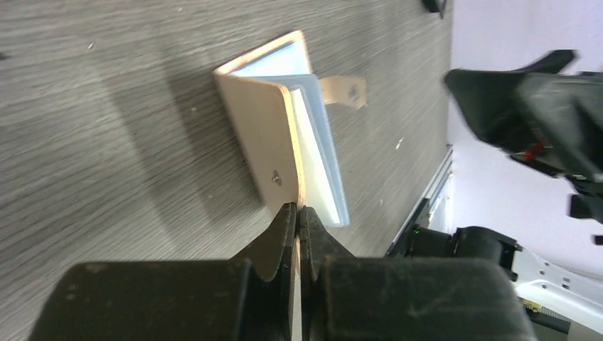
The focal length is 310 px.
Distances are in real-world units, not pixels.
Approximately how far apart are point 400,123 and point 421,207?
8.21 inches

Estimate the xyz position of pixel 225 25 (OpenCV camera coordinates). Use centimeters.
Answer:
(-4.4, -8.4, 17.7)

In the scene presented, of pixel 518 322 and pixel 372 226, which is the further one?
pixel 372 226

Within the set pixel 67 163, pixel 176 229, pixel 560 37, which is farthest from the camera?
pixel 560 37

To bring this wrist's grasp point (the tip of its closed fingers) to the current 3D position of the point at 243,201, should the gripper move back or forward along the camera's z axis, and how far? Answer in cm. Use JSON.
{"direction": "forward", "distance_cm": 6.1}

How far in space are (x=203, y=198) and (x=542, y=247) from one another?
83.8cm

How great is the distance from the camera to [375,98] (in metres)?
0.353

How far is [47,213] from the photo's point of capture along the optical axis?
4.85 inches

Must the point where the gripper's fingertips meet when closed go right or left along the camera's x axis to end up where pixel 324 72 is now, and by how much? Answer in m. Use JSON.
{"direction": "right", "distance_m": 0.023}

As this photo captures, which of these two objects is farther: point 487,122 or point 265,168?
point 487,122

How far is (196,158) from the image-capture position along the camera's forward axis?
17.6 centimetres

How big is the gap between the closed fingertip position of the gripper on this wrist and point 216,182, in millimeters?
65

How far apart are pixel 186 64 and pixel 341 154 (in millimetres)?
182

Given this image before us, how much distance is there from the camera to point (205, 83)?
0.172 m

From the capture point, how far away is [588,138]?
18.7cm

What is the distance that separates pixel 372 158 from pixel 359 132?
0.164 ft

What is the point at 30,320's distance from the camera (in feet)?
0.409

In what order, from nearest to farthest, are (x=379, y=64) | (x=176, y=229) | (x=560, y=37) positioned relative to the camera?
1. (x=176, y=229)
2. (x=379, y=64)
3. (x=560, y=37)

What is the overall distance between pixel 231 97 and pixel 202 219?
7.4cm

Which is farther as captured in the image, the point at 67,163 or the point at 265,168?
the point at 265,168

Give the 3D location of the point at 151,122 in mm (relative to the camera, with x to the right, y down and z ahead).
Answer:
(-74, -24, 152)

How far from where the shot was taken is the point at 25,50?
0.363ft

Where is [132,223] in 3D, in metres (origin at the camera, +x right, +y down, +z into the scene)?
(-0.084, 0.026, 0.152)

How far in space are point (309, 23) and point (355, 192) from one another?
7.30 inches

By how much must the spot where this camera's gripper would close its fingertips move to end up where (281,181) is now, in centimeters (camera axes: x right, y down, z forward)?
(-0.7, -1.3, 1.3)

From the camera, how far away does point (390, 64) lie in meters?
0.372

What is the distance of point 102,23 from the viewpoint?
0.128 metres
